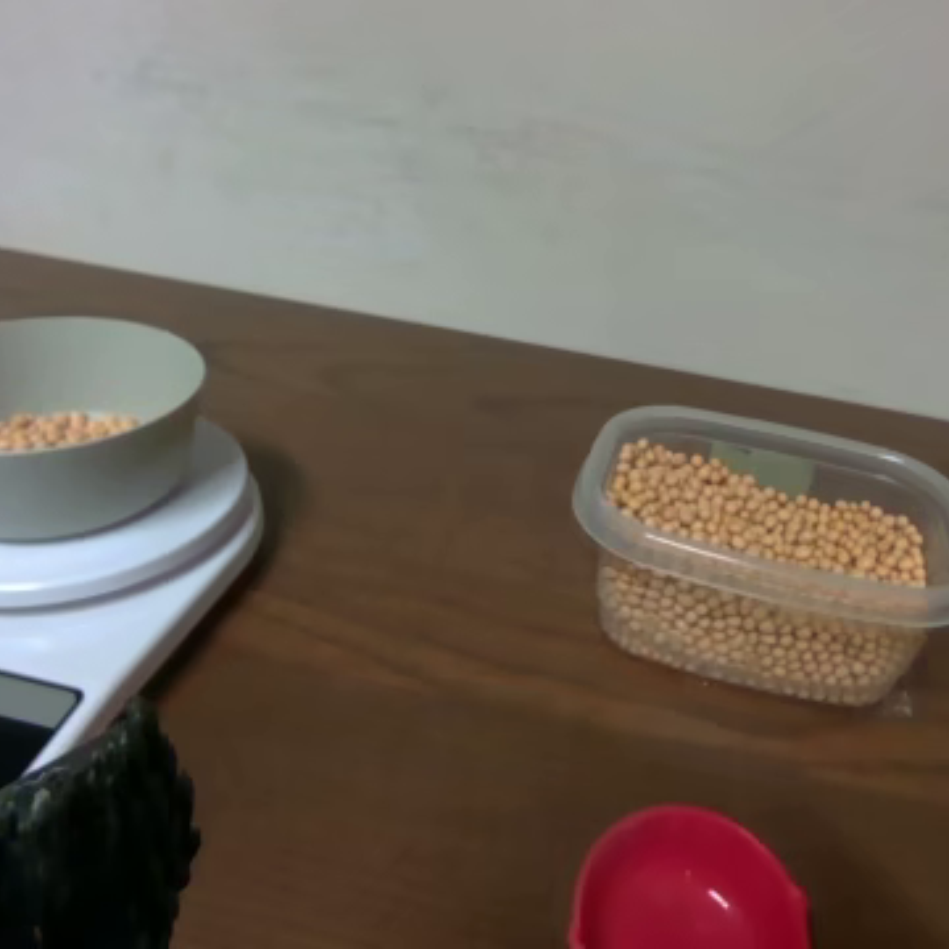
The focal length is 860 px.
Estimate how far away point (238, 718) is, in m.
0.306
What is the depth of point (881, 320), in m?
0.581
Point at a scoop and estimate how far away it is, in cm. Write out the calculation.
Pixel: (686, 887)
Edge pixels: (581, 877), (786, 877)
Size in the image = 786 − 581 = 205 px
True size ≈ 5.8 cm
Depth = focal length × true size / size in the image = 860 × 5.8 / 205 = 24.3 cm
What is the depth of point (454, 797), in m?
0.288
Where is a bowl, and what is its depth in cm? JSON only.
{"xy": [48, 365], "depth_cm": 37.2}
